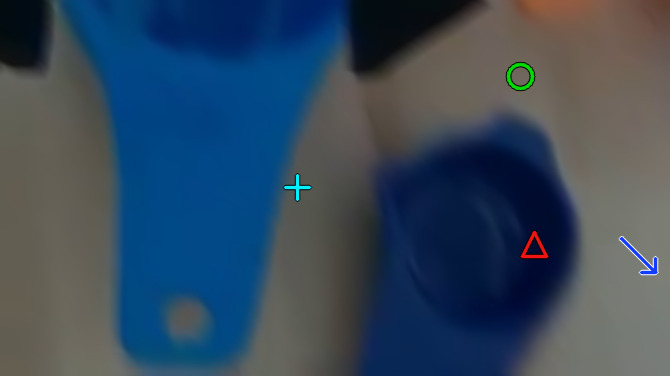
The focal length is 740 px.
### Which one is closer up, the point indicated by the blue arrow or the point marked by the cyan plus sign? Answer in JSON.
{"value": "point marked by the cyan plus sign"}

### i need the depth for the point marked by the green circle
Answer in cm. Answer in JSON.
{"value_cm": 23.3}

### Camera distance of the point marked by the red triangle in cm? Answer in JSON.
{"value_cm": 20.8}

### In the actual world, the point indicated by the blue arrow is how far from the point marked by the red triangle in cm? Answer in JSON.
{"value_cm": 5.2}

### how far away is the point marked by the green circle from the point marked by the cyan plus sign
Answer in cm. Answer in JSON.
{"value_cm": 8.2}

